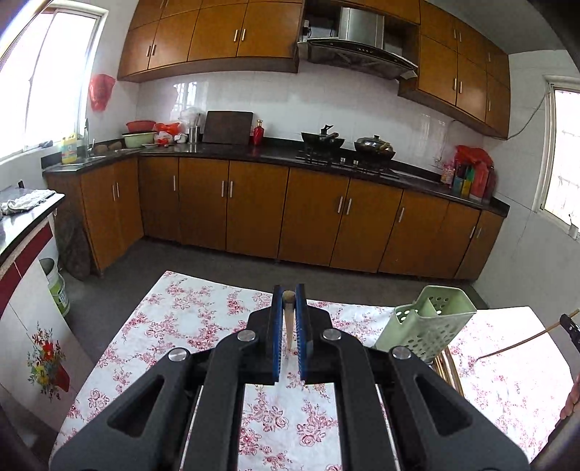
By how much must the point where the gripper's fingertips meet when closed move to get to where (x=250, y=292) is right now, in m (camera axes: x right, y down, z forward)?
(-0.077, 0.080, 0.304)

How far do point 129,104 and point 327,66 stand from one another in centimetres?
193.8

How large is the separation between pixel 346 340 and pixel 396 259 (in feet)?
5.520

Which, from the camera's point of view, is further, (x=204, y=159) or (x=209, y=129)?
(x=209, y=129)

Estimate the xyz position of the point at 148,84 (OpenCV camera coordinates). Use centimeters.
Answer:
(-144.9, -154.9, 155.4)

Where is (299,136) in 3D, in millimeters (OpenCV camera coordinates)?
(89, -831, 1749)

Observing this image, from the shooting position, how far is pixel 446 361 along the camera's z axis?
0.998 ft

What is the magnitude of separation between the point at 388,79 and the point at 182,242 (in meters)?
2.207

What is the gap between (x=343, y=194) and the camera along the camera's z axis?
136.6cm

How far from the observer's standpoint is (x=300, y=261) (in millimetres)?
1610

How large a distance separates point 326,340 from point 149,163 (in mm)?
1725

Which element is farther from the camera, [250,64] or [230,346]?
[250,64]

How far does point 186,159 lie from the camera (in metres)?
1.317

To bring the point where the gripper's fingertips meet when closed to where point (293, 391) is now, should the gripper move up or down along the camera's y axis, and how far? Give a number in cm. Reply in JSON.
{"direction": "down", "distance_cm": 18.5}

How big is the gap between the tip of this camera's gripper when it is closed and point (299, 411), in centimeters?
22.6

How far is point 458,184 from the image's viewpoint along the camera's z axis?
1.597 metres

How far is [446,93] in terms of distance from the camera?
1130 mm

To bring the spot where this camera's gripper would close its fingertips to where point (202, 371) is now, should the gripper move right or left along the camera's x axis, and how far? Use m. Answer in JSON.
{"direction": "left", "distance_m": 0.028}

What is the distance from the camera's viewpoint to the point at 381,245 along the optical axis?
1504 mm

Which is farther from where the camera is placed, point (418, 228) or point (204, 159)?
point (418, 228)

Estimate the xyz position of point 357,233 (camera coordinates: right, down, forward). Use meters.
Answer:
(0.467, -0.014, 1.477)

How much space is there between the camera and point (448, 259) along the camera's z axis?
1.513m

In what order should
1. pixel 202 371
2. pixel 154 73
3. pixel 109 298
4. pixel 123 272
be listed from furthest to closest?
pixel 154 73 > pixel 123 272 > pixel 109 298 > pixel 202 371

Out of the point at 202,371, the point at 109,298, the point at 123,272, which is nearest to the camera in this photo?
the point at 202,371

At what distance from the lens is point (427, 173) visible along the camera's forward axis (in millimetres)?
1758

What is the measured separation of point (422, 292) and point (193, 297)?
15.92 inches

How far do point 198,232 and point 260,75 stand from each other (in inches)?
55.43
